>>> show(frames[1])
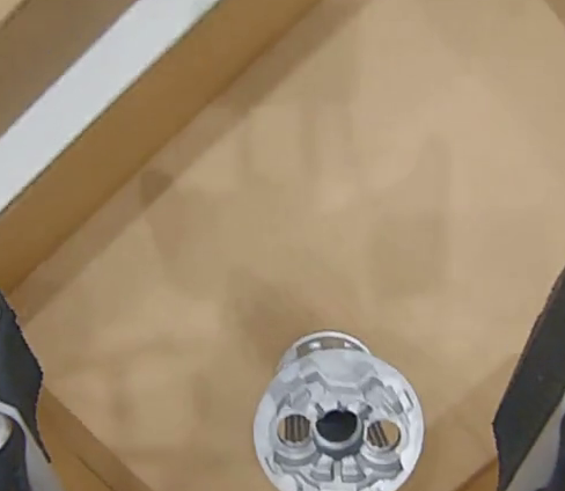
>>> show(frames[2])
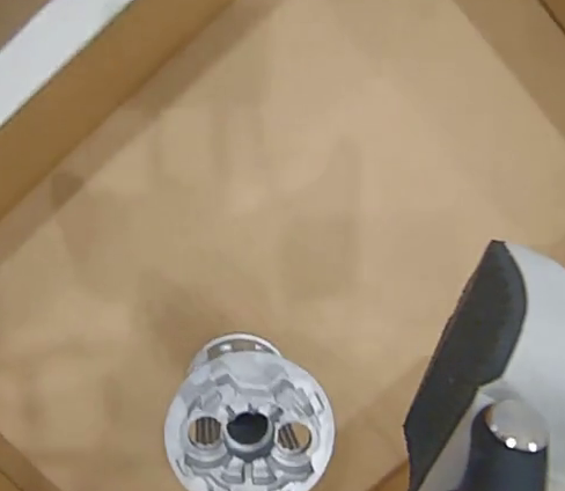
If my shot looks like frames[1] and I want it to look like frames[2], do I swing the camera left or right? Right.
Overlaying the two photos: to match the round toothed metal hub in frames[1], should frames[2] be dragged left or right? Right.
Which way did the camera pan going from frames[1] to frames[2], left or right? Right.
